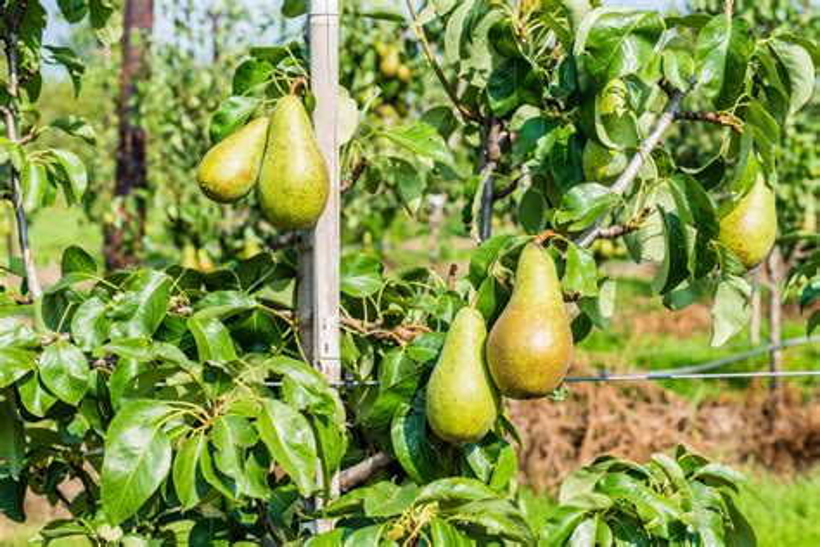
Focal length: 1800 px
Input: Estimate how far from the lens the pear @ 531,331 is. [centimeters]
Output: about 133.6 centimeters
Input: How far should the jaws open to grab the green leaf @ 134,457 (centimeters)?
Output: about 4.8 centimeters
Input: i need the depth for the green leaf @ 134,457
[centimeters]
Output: about 130.1 centimeters
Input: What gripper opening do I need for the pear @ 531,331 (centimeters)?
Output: about 5.9 centimeters
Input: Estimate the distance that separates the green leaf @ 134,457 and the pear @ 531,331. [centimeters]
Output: about 30.5 centimeters
